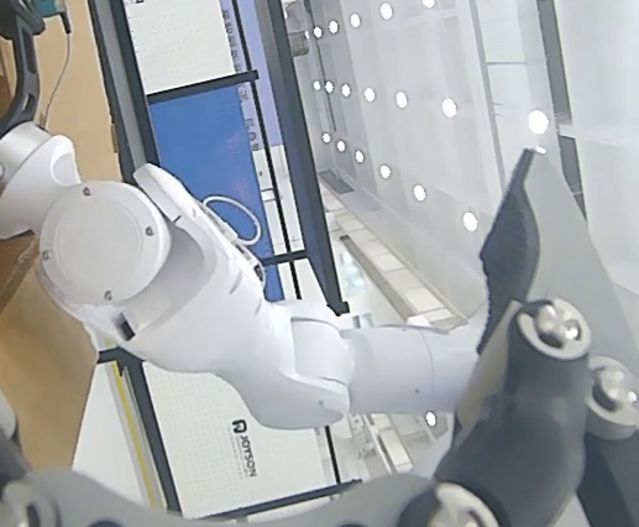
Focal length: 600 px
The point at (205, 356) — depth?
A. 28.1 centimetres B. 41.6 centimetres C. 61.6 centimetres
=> B. 41.6 centimetres
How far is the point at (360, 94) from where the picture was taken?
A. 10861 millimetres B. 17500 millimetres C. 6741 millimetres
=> C. 6741 millimetres
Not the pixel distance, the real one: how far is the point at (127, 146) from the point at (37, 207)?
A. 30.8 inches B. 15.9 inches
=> A. 30.8 inches
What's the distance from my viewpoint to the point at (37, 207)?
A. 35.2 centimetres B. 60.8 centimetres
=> A. 35.2 centimetres
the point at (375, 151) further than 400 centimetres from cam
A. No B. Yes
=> B. Yes
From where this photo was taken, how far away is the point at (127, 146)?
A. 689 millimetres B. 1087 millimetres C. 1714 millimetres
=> B. 1087 millimetres
